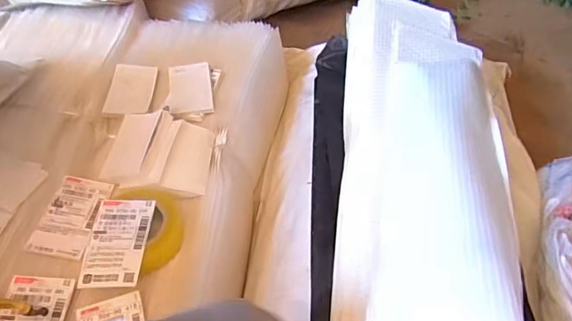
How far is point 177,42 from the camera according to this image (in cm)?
91.7

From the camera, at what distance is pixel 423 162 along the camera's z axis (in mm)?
593

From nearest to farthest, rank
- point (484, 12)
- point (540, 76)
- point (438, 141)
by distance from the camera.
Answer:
point (438, 141) → point (540, 76) → point (484, 12)

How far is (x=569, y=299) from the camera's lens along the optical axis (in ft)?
1.78

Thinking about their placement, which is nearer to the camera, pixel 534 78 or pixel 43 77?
pixel 43 77

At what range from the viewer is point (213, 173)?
0.69 metres

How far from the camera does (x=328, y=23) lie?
47.14 inches

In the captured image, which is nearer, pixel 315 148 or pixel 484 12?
pixel 315 148

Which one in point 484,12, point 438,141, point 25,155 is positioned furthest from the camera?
point 484,12

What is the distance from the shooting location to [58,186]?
67.8 cm

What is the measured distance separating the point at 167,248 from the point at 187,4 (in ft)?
2.12

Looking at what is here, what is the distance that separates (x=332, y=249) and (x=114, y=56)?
1.865ft

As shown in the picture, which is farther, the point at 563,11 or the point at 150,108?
the point at 563,11

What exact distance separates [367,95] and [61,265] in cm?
51.0

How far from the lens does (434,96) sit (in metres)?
0.64

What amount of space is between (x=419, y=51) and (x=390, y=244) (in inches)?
16.27

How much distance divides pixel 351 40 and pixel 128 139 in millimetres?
433

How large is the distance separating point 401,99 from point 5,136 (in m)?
0.64

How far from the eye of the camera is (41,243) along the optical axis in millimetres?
617

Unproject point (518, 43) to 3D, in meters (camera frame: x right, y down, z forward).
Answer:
(0.626, -0.315, 1.224)

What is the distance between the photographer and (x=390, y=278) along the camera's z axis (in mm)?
517

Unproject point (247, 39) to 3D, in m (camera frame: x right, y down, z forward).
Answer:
(-0.078, -0.247, 0.928)

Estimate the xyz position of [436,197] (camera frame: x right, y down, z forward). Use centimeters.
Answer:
(18.3, 4.5, 55.3)
